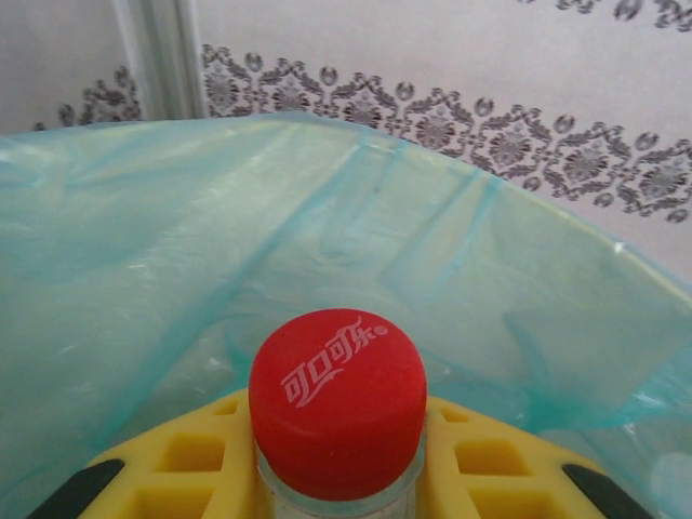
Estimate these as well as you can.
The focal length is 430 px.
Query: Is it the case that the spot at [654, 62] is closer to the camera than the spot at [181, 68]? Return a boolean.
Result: true
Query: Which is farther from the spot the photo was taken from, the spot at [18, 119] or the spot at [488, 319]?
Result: the spot at [18, 119]
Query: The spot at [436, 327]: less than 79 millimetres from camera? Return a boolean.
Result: false
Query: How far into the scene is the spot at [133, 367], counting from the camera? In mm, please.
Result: 179 millimetres
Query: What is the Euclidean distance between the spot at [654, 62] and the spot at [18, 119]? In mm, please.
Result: 385 millimetres
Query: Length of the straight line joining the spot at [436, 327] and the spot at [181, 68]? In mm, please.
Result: 288 millimetres
